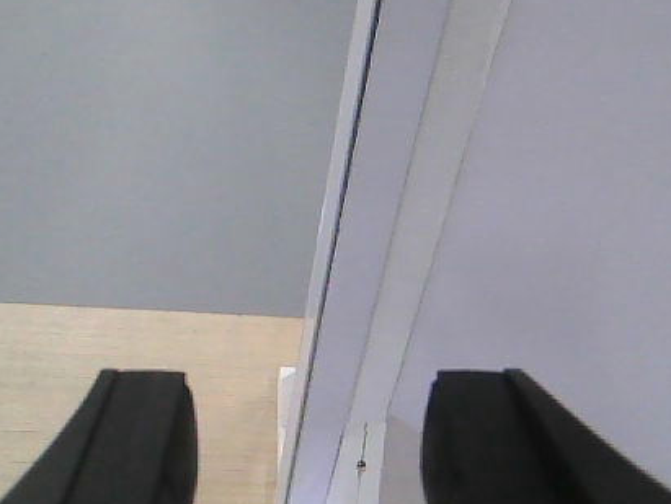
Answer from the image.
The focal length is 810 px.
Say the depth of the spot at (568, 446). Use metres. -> 0.097 metres or so.
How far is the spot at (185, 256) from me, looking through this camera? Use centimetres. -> About 151.6 centimetres.
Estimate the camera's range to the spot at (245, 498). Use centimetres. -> About 119.1 centimetres from the camera.
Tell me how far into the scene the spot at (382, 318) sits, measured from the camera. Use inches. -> Somewhere near 20.5 inches.
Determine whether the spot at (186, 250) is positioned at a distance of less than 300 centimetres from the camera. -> Yes
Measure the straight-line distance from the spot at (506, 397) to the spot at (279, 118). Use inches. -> Approximately 70.5 inches.
